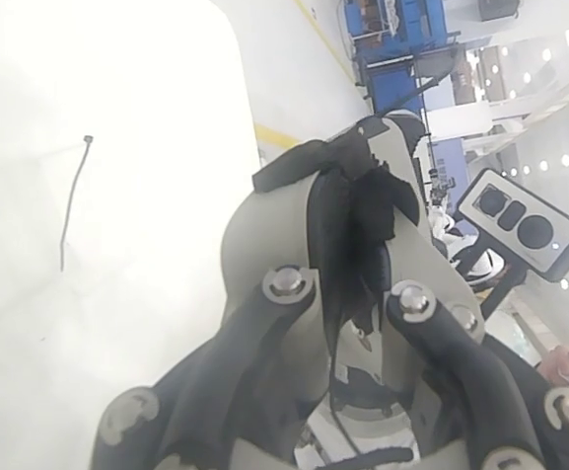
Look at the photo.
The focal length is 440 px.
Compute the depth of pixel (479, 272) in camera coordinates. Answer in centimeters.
25.2cm
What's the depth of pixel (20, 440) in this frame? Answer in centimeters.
31.1cm
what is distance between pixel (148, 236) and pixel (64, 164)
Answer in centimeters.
10.6cm
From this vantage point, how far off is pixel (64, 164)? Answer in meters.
0.368m
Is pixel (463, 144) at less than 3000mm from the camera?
no
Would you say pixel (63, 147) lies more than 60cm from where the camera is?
no
